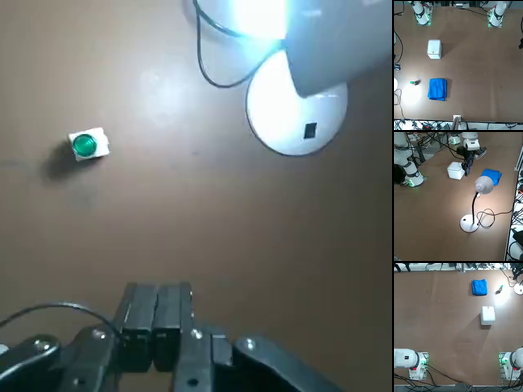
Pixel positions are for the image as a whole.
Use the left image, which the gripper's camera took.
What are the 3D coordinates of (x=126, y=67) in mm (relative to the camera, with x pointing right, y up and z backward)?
(-85, 157, -380)

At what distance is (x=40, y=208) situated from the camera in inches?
15.44

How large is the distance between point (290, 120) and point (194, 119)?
126 mm

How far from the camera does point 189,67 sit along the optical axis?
0.395 m

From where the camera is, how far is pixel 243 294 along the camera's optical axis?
0.473 metres

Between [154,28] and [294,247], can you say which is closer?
[154,28]

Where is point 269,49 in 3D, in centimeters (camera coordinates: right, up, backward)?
(9.3, 18.8, -41.0)

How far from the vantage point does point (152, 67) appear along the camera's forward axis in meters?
0.386

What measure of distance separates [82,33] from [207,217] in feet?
0.906

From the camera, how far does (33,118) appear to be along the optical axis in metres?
0.370

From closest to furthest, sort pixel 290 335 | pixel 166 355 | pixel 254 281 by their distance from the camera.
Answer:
pixel 166 355, pixel 254 281, pixel 290 335

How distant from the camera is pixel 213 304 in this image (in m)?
0.466

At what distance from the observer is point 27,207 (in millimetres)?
389

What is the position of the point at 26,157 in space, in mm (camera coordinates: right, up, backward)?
(-209, 48, -378)

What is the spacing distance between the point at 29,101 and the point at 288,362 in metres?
0.391

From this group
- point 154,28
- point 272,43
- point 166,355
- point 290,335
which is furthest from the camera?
point 290,335

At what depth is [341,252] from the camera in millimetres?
492

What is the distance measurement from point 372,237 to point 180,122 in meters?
0.342

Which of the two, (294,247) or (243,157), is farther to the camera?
(294,247)

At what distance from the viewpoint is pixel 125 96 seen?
387mm

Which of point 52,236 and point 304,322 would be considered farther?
point 304,322

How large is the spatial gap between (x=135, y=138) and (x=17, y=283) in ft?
0.817

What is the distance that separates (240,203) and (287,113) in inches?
5.26
